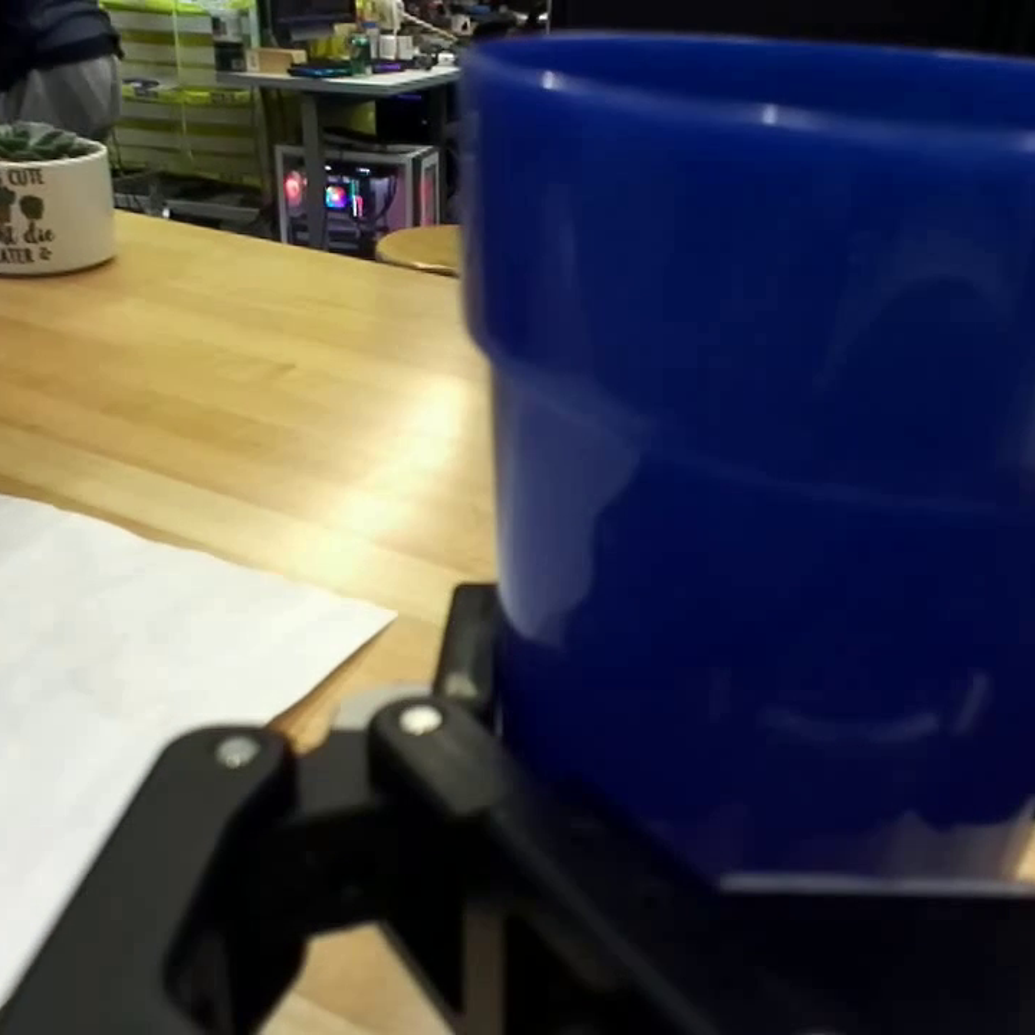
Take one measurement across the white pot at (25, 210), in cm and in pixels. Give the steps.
Physical size: about 5.7 cm
Opposite edges: (24, 162), (32, 274)
Apparent size = sqrt((32 - 24)^2 + (274 - 162)^2) = 112 px
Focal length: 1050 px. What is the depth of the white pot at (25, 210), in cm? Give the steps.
Depth = focal length * physical size / apparent size = 1050 * 5.7 / 112 = 53.4 cm
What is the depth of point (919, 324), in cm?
7.7
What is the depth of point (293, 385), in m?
0.442
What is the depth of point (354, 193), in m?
4.339
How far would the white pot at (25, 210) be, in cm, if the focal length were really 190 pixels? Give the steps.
Depth = focal length * physical size / apparent size = 190 * 5.7 / 112 = 9.7 cm
